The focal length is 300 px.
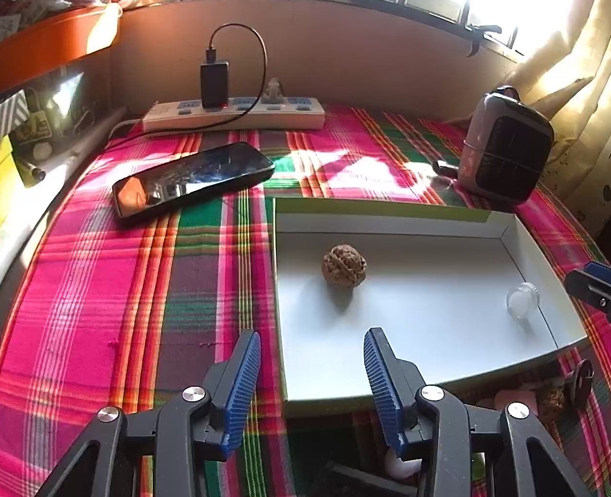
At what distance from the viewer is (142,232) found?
0.224m

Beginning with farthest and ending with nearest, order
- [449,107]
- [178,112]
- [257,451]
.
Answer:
1. [449,107]
2. [178,112]
3. [257,451]

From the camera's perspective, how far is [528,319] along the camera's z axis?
200mm

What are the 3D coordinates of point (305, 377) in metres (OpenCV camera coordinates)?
(0.000, 0.073, 0.158)

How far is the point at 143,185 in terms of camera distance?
0.832ft

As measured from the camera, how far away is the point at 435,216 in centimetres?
24.0

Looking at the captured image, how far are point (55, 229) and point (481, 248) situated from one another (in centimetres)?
41.9

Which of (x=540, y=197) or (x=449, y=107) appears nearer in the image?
(x=540, y=197)

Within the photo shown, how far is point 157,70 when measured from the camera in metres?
0.426

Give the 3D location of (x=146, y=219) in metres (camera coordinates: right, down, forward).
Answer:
(-0.140, -0.027, 0.234)

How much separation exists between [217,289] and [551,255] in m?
0.367

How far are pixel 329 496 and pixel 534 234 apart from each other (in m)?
0.366

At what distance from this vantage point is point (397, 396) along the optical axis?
0.245ft

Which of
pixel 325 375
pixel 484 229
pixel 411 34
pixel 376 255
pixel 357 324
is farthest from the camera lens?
pixel 411 34

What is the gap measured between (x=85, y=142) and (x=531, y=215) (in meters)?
0.669

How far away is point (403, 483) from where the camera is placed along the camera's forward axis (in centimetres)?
10.5

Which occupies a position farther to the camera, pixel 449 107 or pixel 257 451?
pixel 449 107

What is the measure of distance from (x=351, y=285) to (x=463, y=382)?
0.310 feet

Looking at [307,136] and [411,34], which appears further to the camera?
[411,34]

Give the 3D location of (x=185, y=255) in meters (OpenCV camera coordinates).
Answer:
(-0.091, 0.005, 0.213)

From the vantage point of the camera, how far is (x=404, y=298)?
204 millimetres

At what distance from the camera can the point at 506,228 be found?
0.848 feet

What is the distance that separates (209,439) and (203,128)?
383 mm
